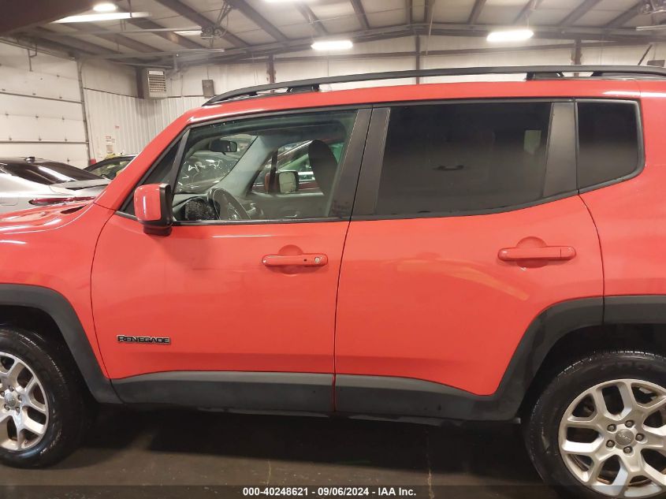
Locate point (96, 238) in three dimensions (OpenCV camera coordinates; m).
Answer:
(-1.04, -0.05, 1.94)

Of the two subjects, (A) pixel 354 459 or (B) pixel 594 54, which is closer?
(A) pixel 354 459

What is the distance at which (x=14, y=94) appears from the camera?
9.91 metres

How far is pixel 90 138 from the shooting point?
12250 millimetres

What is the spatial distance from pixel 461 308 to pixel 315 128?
101 cm

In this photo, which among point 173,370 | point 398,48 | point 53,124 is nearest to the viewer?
point 173,370

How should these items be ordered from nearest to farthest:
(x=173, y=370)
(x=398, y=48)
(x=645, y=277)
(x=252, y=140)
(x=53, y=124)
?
(x=645, y=277) → (x=173, y=370) → (x=252, y=140) → (x=53, y=124) → (x=398, y=48)

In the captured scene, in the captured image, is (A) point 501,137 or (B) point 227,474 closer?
(A) point 501,137

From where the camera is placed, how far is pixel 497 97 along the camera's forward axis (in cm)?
176

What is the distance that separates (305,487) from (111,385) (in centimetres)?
100

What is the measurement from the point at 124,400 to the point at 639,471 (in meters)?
2.20

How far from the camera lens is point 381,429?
242 centimetres

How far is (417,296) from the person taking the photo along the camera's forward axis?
1704 mm

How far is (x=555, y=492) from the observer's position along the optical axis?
1.95 m

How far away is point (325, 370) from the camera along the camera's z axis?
1.84 meters

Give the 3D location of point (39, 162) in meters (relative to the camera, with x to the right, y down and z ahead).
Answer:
(-4.17, -1.23, 6.25)

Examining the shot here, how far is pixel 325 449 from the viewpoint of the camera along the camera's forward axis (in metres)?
2.27

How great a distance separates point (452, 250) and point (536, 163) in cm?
49

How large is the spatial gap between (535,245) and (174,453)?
201 centimetres

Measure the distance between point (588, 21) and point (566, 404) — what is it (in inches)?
527

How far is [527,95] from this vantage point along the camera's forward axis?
175cm

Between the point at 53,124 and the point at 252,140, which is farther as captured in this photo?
the point at 53,124

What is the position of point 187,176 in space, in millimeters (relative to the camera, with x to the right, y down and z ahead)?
(-740, -370, 2244)
